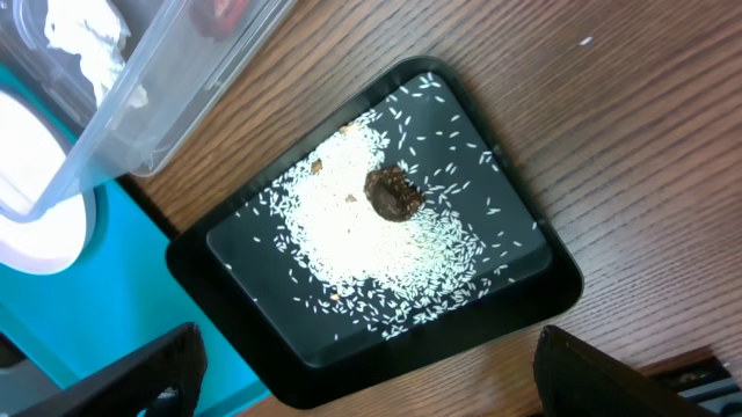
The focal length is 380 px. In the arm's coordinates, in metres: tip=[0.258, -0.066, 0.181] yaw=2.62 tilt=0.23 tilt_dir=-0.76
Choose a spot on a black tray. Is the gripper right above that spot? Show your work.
Black tray: at (313, 365)
Where the gripper would land: (428, 162)
Offset right in the picture: about -0.096 m
Offset up in the picture: about -0.206 m
Picture right, in the arm's axes = (cos(yaw), sin(yaw)) = (cos(2.62), sin(2.62)) = (-0.867, 0.498)
Picture up, in the arm's axes = (-sin(yaw), cos(yaw)) = (-0.498, -0.867)
Move = offset right * picture right + offset up * picture up = -0.096 * (-0.867, 0.498) + (-0.206) * (-0.498, -0.867) = (0.186, 0.131) m
New position = tip + move = (0.258, -0.066) + (0.186, 0.131) = (0.444, 0.065) m
Distance to move = sqrt(0.186^2 + 0.131^2) = 0.228 m
Lined up (within 0.02 m)? 0.228 >= 0.02, so no
